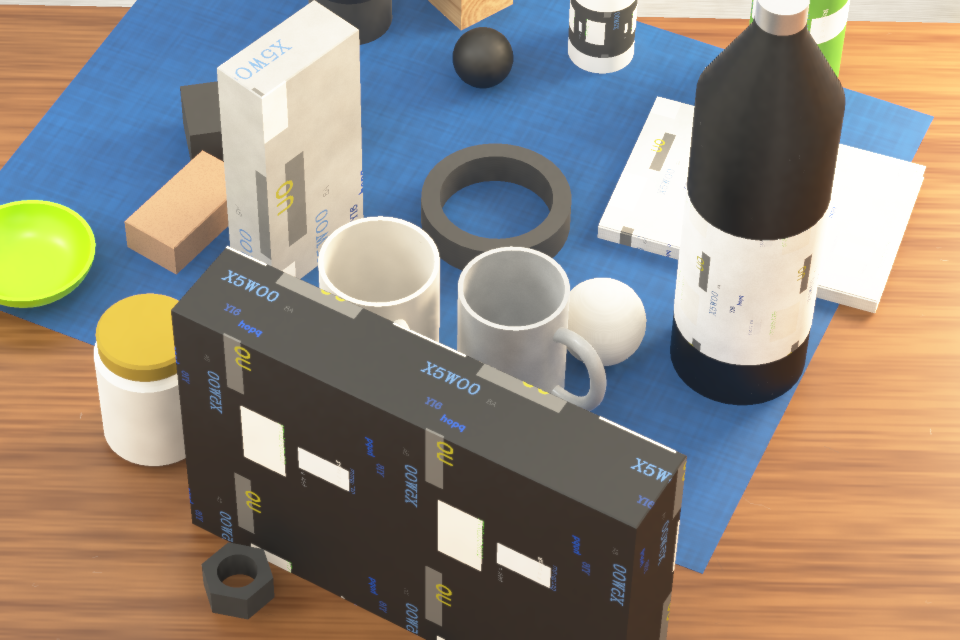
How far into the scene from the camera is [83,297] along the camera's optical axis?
6.140 ft

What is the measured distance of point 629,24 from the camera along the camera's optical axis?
6.540 feet

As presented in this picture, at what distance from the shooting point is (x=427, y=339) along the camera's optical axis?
1.589m

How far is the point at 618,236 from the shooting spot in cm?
190.6

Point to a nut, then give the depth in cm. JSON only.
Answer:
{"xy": [238, 565], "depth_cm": 172.0}

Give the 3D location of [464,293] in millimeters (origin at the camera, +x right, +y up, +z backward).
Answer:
(-10, 16, -1766)

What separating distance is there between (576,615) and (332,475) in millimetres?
162

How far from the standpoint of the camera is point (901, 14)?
119.60 inches

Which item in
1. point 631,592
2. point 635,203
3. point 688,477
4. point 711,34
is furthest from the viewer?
point 711,34

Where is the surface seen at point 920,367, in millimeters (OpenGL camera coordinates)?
(285, -31, -1843)

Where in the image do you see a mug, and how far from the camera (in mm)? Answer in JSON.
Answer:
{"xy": [523, 301], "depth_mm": 1805}

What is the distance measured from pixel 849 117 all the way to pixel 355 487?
0.548 m

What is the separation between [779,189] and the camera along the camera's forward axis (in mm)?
1670

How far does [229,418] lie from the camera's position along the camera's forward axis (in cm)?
164.5

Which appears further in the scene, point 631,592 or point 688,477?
point 688,477

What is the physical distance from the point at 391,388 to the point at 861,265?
17.54 inches

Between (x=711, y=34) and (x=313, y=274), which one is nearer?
(x=313, y=274)

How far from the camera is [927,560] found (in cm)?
174.2

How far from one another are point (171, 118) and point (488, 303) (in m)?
0.312
